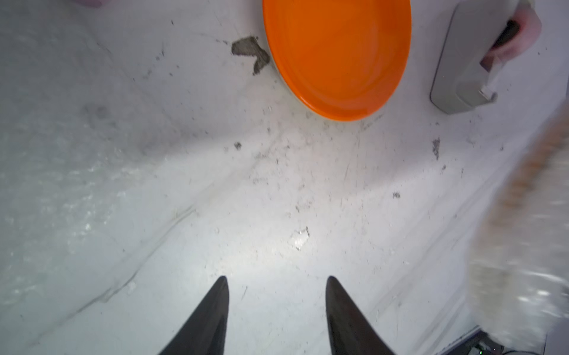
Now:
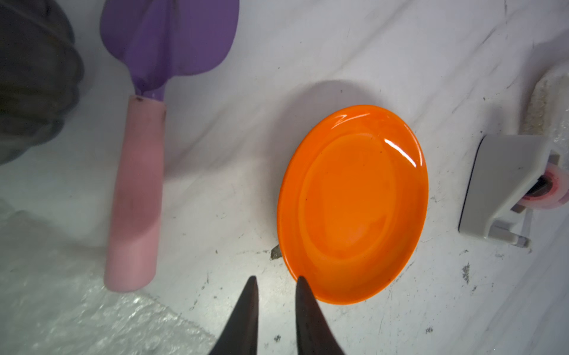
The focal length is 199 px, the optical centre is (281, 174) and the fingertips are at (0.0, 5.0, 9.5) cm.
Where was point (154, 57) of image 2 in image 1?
out of view
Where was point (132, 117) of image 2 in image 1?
out of view
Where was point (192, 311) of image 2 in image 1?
[146, 82]
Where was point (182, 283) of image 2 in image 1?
[135, 45]
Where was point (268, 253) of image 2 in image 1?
[229, 45]
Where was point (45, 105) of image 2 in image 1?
out of view
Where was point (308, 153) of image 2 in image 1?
out of view
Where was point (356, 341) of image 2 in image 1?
[320, 179]
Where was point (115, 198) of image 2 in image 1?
out of view
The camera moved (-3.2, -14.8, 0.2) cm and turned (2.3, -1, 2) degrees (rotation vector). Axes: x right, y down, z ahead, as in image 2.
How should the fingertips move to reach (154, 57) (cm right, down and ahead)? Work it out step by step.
Match in image 1: out of view, so can't triangulate
Estimated depth ≈ 10.2 cm
Right of the camera ≈ -6.5 cm
Down from the camera ≈ -5.6 cm
From the fingertips = (right, down, depth) - fingertips = (-6.5, -5.6, 10.2) - (0.0, 5.0, 9.5) = (-6.5, -10.6, 0.7) cm
Would closing now pinch that exact spot? no
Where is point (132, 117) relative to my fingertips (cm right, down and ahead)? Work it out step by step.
Match in image 1: out of view, so can't triangulate
Estimated depth ≈ 10.2 cm
Right of the camera ≈ -7.6 cm
Down from the camera ≈ -2.7 cm
From the fingertips = (right, down, depth) - fingertips = (-7.6, -2.7, 10.2) - (0.0, 5.0, 9.5) = (-7.6, -7.7, 0.7) cm
Would closing now pinch that exact spot? no
